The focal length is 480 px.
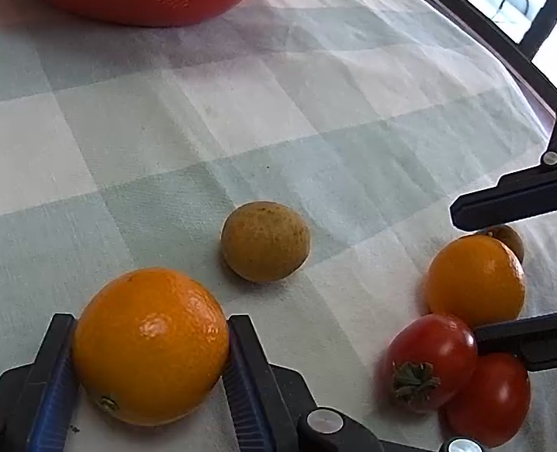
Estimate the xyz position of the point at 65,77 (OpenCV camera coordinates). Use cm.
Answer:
(-8.5, -6.2, 17.6)

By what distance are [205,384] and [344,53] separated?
0.23m

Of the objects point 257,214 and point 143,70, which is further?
point 143,70

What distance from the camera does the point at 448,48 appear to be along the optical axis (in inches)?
14.22

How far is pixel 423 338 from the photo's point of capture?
0.14 meters

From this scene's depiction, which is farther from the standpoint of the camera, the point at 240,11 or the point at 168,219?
the point at 240,11

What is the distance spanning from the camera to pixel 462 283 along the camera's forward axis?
6.37 inches

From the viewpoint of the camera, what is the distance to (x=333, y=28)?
0.964ft

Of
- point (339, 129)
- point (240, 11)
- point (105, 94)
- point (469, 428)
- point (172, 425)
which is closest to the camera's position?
point (172, 425)

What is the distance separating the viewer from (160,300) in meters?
0.10

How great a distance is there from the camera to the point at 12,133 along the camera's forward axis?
149 mm

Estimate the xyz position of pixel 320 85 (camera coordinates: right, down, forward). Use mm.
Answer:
(24, -72, 243)

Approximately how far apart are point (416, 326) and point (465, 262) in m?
0.04

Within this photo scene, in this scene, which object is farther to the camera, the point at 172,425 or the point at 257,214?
the point at 257,214

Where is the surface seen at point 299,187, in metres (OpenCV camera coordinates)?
(0.009, -0.015, 0.190)

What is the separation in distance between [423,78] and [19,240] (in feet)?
0.87

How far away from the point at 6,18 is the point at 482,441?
0.26 m

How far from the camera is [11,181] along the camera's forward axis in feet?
0.45

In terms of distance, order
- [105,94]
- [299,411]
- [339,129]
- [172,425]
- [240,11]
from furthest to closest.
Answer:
[240,11]
[339,129]
[105,94]
[172,425]
[299,411]

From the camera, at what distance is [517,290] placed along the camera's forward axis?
0.16 meters

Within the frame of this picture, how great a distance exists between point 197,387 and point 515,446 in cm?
13.7

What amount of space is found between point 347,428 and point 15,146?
13.9cm

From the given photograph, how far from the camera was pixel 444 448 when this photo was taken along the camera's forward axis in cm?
7.9
